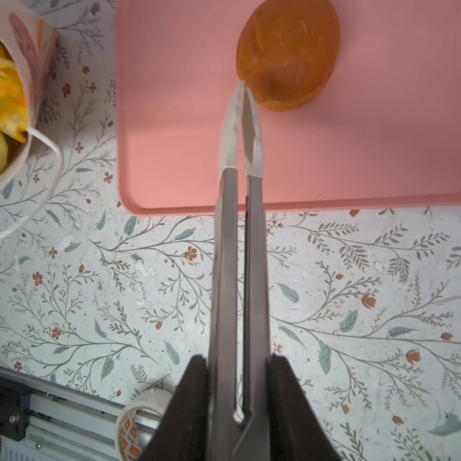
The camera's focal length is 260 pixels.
Cropping away the half of the image with the part of the pink tray near column 405, row 135, which half would be kept, left or right?
A. right
B. left
Answer: B.
Which of left or right would make the claim 'the round brown bun isn't on the gripper's ___' the truth, judging by the camera view?
A. left
B. right
Answer: A.
